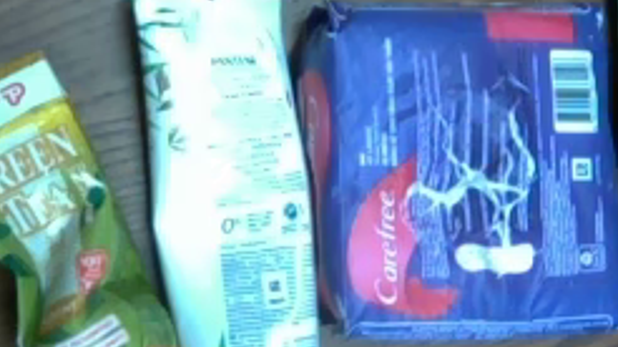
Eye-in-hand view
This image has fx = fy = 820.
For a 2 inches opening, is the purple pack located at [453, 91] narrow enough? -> no
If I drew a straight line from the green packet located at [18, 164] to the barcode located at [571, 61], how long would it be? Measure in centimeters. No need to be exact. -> 22 centimeters
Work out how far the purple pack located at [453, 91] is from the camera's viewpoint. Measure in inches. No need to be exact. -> 12 inches
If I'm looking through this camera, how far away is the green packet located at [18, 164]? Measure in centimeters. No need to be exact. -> 30 centimeters
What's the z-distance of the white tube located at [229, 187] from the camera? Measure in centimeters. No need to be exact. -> 32 centimeters
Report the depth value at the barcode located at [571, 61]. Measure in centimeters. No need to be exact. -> 32 centimeters
